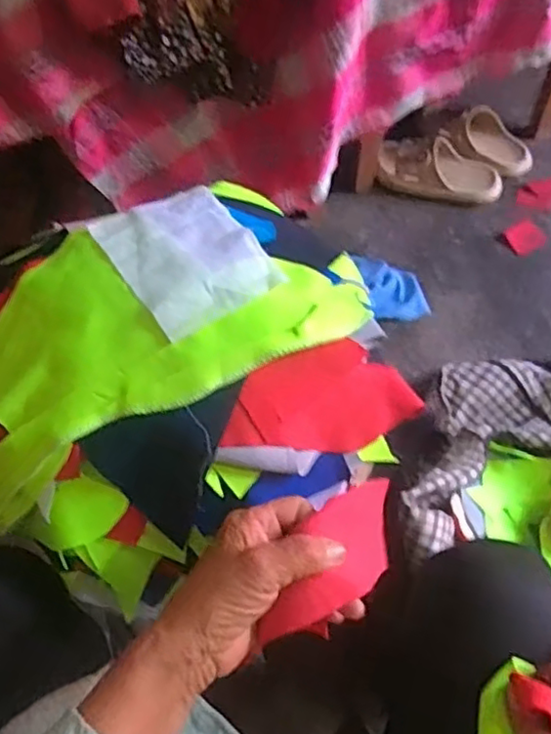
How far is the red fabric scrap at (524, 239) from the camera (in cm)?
106.1
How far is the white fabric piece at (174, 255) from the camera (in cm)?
50.8
